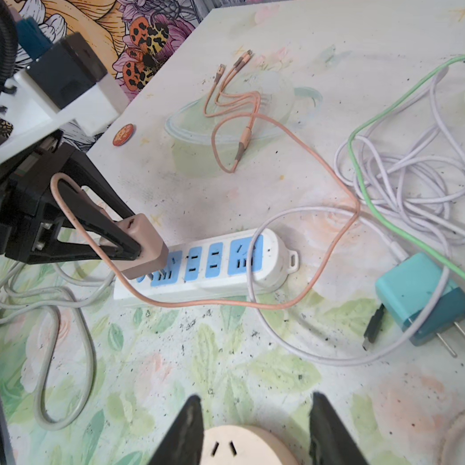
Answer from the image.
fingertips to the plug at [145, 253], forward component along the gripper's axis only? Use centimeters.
16.5
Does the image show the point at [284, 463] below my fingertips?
yes
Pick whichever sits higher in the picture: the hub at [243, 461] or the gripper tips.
the gripper tips
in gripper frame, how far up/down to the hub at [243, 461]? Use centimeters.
down 11.9
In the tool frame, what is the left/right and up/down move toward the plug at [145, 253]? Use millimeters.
left 92, down 40
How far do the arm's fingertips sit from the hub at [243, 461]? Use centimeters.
12.9
